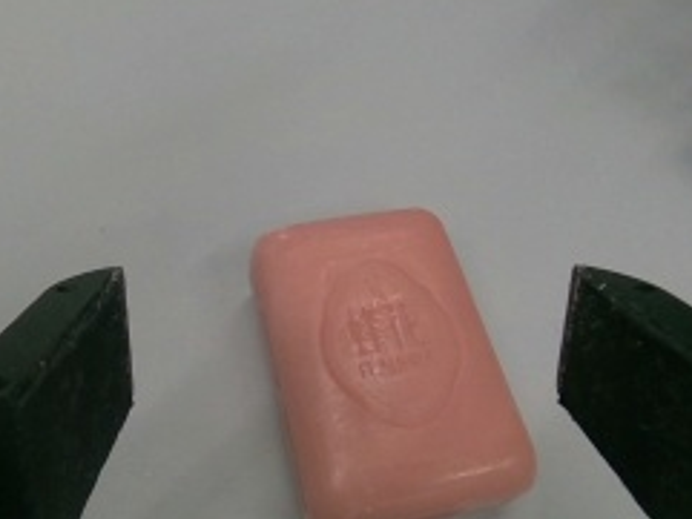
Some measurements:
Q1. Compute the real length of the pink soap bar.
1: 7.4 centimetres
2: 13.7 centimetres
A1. 1: 7.4 centimetres

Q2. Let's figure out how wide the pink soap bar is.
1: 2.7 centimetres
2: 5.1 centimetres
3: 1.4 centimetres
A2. 2: 5.1 centimetres

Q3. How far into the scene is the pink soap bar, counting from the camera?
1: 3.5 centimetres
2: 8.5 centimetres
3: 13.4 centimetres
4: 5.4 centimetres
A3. 3: 13.4 centimetres

